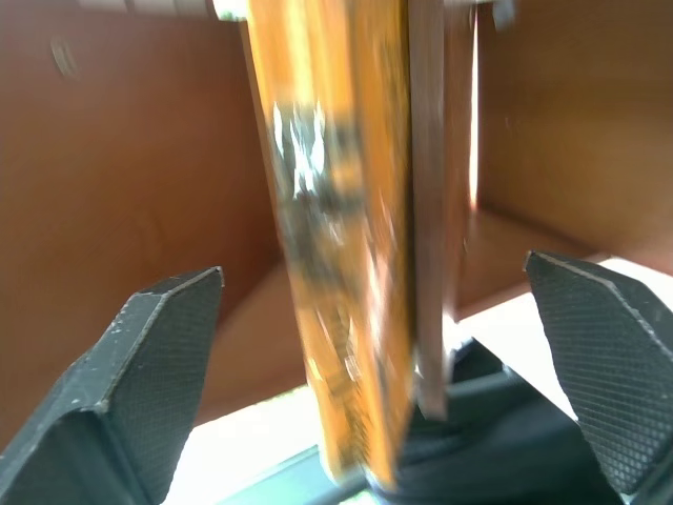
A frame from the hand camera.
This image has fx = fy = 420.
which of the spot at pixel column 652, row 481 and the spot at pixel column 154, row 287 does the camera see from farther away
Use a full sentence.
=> Between the spot at pixel column 652, row 481 and the spot at pixel column 154, row 287, the more distant from the lens is the spot at pixel column 154, row 287.
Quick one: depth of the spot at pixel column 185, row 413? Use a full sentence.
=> The spot at pixel column 185, row 413 appears at a camera distance of 8.0 cm.
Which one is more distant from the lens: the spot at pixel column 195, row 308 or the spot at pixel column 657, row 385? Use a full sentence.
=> Of the spot at pixel column 195, row 308 and the spot at pixel column 657, row 385, the more distant from the viewpoint is the spot at pixel column 195, row 308.
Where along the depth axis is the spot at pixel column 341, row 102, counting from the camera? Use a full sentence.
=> Measured from the camera, the spot at pixel column 341, row 102 is 8.4 cm away.
